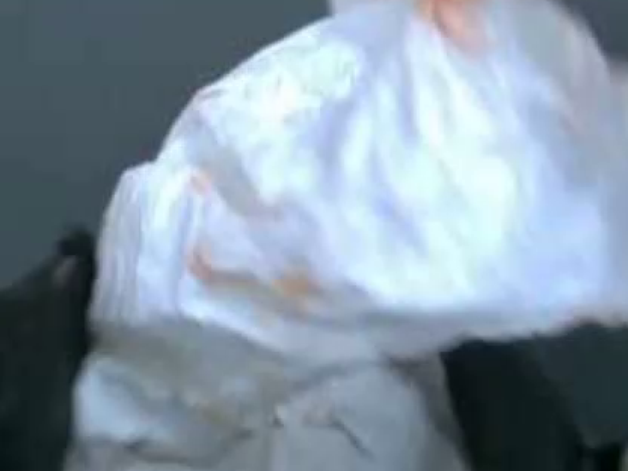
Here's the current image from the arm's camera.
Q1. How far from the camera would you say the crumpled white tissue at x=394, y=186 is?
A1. 93 mm.

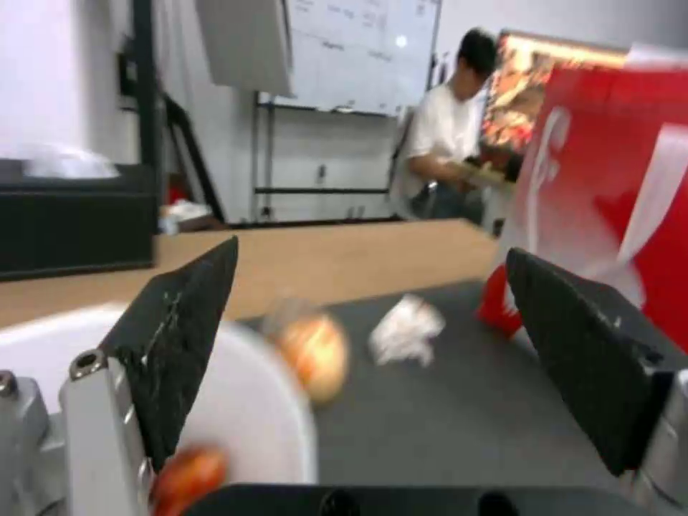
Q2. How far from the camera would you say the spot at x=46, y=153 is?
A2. 479 mm.

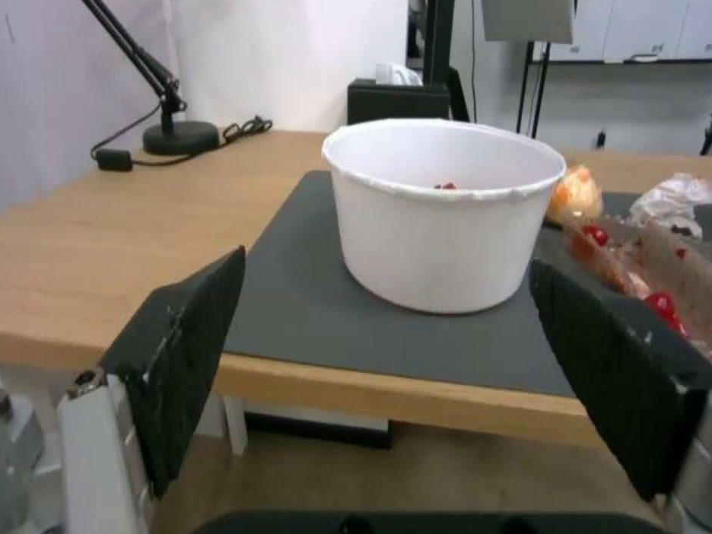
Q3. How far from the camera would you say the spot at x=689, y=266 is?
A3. 353 mm.

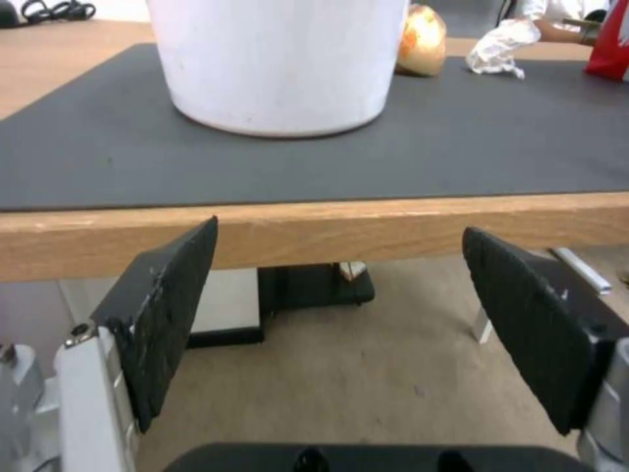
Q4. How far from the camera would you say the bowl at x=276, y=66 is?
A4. 199 mm.

